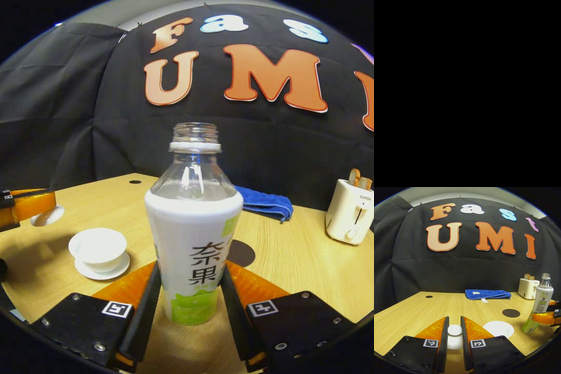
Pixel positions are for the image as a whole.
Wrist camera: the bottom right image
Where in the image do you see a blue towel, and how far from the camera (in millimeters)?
(487, 294), 621 millimeters

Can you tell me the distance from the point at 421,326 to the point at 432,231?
29.50 inches

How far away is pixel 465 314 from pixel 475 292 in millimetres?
312

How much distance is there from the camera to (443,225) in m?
0.54

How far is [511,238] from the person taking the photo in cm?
57.9

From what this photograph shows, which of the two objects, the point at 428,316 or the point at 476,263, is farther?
the point at 476,263

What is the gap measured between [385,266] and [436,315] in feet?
1.87

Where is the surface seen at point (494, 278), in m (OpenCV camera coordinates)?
(0.231, -0.024, 0.685)

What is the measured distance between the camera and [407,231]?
473 millimetres

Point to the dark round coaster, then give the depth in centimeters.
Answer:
[511,313], 35.5 centimeters

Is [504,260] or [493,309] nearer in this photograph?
[493,309]

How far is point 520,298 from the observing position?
55.2cm

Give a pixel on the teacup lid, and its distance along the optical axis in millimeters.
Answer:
(454, 332), 90 millimeters

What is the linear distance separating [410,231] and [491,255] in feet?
2.51

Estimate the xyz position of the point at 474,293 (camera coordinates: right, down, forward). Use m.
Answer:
(0.055, 0.111, 0.641)

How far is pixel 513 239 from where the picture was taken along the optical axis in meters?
0.58

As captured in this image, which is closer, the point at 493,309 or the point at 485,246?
the point at 493,309

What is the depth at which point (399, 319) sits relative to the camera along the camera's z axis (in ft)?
0.71

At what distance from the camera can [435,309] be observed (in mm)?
375

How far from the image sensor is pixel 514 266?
65.0 centimetres
